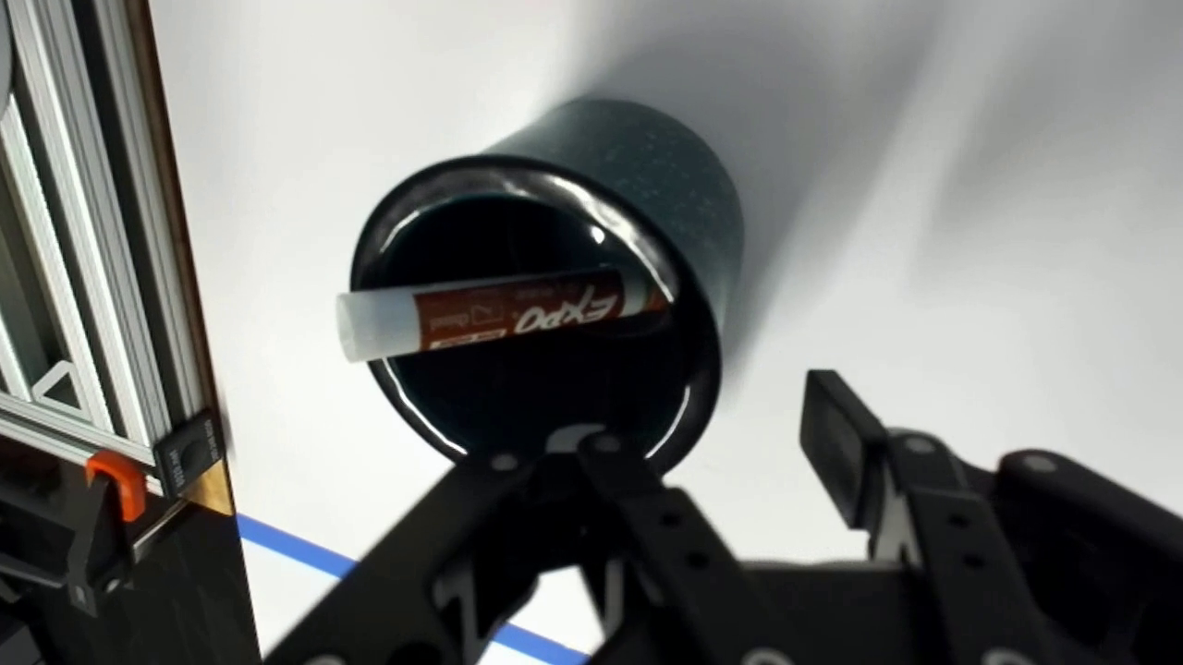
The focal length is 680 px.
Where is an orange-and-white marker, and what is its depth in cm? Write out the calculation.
Position in the image: (404, 320)
Opposite edges: (498, 278), (505, 336)
Size in the image = √((505 - 498)² + (336 - 278)²) = 58 px
True size ≈ 1.6 cm
Distance from the camera = focal length × true size / size in the image = 680 × 1.6 / 58 = 18.8 cm
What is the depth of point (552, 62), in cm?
23.3
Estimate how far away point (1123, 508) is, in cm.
10.6
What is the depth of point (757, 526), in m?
0.309
